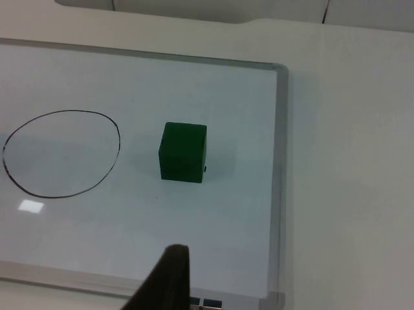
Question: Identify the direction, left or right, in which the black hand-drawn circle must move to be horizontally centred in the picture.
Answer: Right.

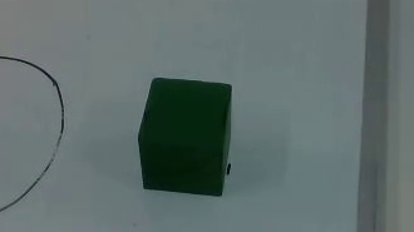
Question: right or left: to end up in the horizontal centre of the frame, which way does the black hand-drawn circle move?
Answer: Right.

